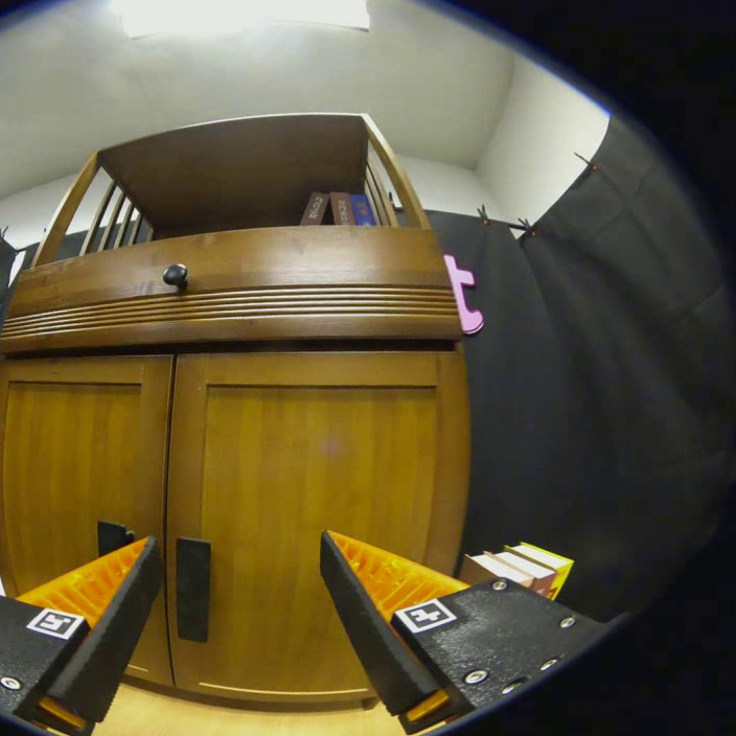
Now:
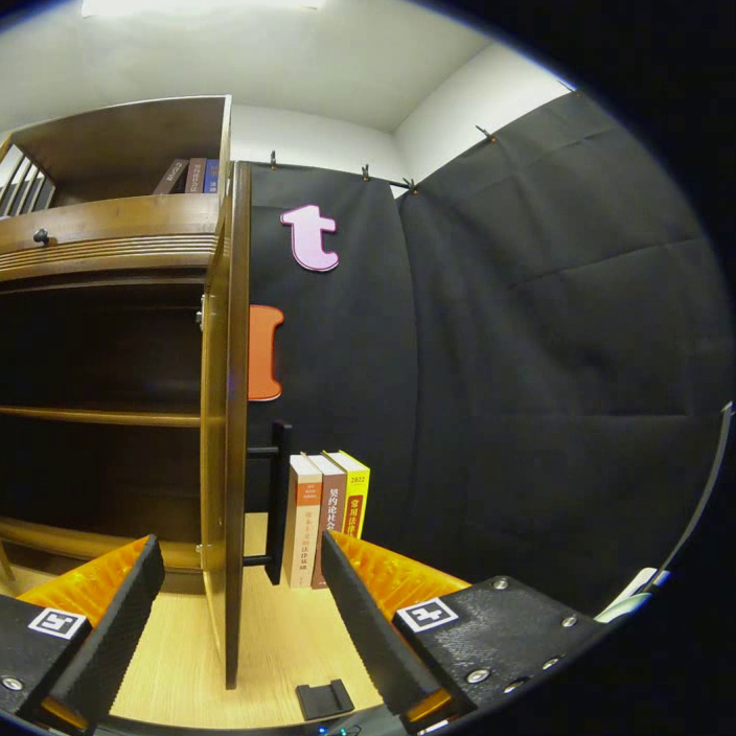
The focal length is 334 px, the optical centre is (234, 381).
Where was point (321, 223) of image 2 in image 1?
[460, 276]
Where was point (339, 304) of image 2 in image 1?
[491, 370]
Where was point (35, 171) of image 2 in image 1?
[128, 208]
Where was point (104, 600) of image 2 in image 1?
on the gripper
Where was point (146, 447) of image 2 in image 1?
hidden
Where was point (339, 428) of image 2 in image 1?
[498, 509]
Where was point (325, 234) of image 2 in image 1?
[466, 289]
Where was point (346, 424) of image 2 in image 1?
[502, 504]
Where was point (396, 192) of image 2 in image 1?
[516, 236]
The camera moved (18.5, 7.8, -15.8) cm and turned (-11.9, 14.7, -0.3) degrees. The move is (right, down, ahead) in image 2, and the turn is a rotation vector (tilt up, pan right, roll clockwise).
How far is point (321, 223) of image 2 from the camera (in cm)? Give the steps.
In image 1: (460, 276)
Lens distortion: too large to triangulate
Depth ~ 104.1 cm
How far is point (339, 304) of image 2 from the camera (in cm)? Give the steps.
In image 1: (491, 370)
Lens distortion: too large to triangulate
Depth ~ 103.6 cm
